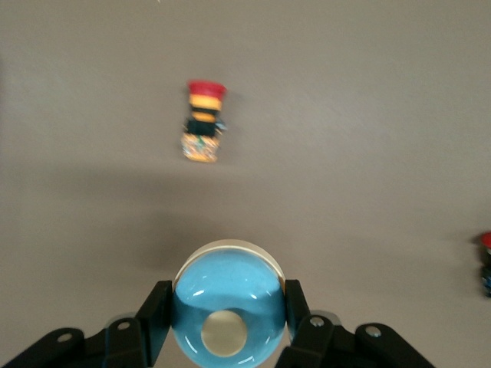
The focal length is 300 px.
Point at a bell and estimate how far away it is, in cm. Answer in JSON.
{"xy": [227, 307], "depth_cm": 12.8}
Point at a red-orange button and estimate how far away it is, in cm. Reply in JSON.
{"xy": [205, 123], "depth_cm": 29.2}
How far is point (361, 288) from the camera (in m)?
0.342
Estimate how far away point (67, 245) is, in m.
0.333
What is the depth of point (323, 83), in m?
0.315
